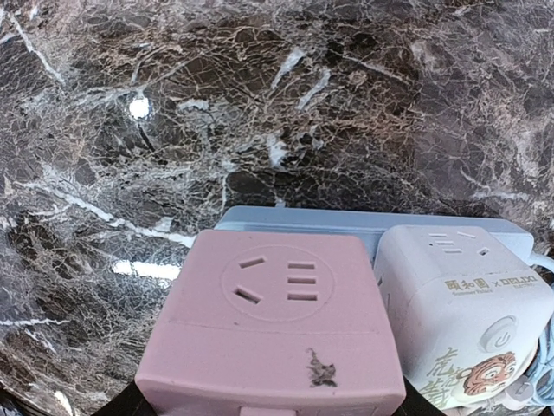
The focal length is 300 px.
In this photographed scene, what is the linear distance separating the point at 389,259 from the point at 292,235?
39 mm

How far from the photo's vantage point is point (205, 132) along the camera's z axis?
141mm

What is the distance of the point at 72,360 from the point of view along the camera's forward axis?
22.2 cm

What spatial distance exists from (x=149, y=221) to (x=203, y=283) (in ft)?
0.32

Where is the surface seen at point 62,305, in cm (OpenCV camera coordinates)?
(-16.9, 7.9, 19.5)

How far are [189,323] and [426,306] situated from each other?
0.204 ft

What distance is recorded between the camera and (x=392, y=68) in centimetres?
12.3

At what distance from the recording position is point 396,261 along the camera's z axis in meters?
0.10

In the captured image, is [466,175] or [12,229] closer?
[466,175]

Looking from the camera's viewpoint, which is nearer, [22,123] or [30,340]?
[22,123]

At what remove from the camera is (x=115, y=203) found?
0.519ft

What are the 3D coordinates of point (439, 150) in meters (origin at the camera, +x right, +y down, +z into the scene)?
(0.088, -0.030, 0.134)

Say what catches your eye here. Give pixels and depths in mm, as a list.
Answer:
- white cube (459, 303): 66 mm
- strip (346, 222): 128 mm
- pink cube (277, 329): 64 mm

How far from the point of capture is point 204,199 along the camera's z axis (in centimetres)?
15.3

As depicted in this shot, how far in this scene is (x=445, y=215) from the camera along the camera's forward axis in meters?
0.14

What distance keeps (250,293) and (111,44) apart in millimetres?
145

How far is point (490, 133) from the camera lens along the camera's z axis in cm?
12.8

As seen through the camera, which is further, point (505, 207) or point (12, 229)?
point (12, 229)
